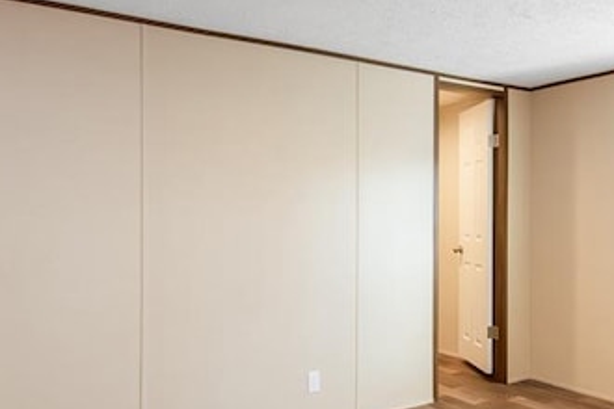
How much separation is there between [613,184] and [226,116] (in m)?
2.65

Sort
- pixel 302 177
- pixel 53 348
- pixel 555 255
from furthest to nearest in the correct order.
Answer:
pixel 555 255 → pixel 302 177 → pixel 53 348

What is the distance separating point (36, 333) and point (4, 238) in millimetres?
452

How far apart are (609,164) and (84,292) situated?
3403mm

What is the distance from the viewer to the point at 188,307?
335 cm

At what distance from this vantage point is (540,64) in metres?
3.98

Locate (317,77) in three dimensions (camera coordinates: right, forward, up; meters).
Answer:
(0.07, 3.80, 0.76)

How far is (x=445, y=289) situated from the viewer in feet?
18.1

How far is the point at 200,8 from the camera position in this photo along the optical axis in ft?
10.1

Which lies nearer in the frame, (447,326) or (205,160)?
(205,160)

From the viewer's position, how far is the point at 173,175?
3.33 metres

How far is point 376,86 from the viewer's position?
4.04 meters

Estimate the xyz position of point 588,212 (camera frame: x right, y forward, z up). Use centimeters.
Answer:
(203, 431, -6)

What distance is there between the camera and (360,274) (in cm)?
395

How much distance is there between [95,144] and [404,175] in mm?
1960

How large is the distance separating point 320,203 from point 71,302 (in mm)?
1476

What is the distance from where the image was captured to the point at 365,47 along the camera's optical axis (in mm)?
3708

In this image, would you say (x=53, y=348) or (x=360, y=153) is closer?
(x=53, y=348)

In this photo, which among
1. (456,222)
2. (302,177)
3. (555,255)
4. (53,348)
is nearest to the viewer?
(53,348)

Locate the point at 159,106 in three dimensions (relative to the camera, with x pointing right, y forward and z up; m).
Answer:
(-0.74, 3.30, 0.49)

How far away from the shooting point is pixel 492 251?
4.76 metres

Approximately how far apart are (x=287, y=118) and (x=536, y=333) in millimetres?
2644

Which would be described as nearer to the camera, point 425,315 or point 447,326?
point 425,315
